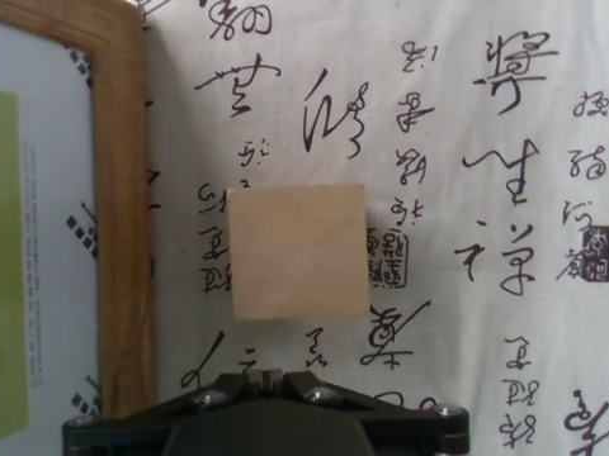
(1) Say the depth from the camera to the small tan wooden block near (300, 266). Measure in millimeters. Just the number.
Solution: 263
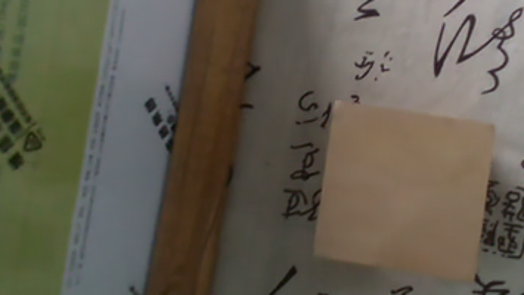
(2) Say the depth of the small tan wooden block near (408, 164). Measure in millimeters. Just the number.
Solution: 256
